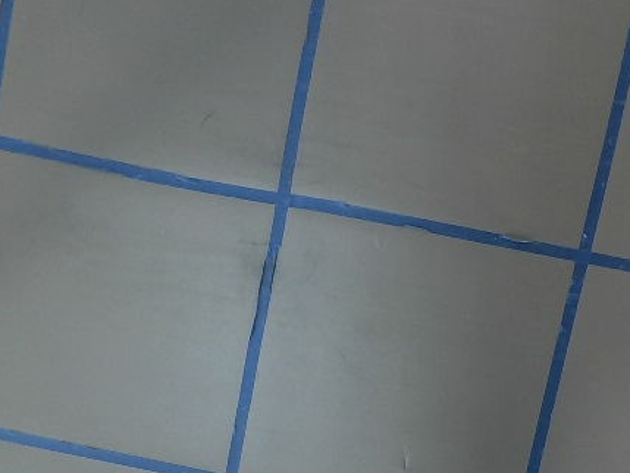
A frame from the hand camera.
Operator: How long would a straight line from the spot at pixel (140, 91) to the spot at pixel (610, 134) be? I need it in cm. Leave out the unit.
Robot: 36.7
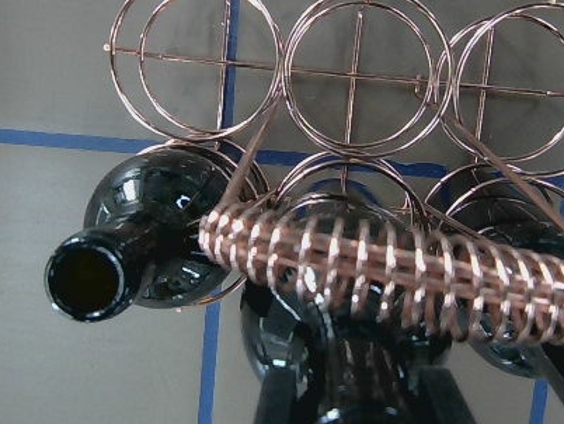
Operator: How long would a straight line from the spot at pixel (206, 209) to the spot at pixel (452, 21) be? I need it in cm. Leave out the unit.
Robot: 23.6
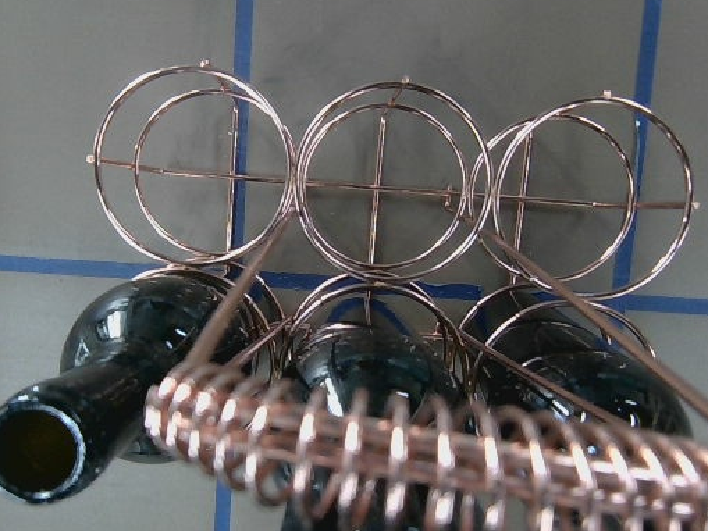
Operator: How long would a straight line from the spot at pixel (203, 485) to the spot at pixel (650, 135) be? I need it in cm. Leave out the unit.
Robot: 35.2
